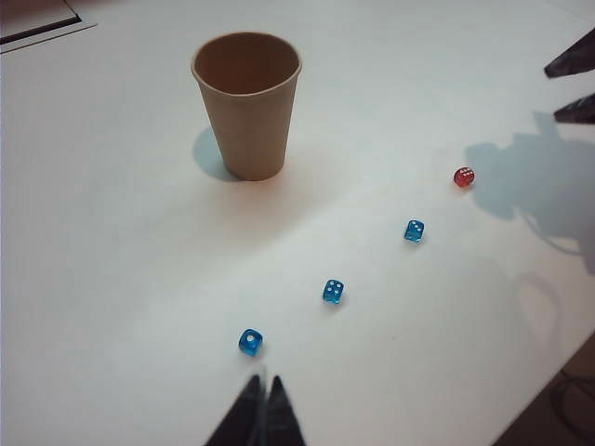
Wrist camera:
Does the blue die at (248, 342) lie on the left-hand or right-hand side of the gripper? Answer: From what I can see, left.
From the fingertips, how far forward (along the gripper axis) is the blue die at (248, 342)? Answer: The blue die at (248, 342): 12.5 centimeters.
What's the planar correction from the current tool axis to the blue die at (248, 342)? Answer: You'd move 2.6 centimeters left and 10.8 centimeters down.
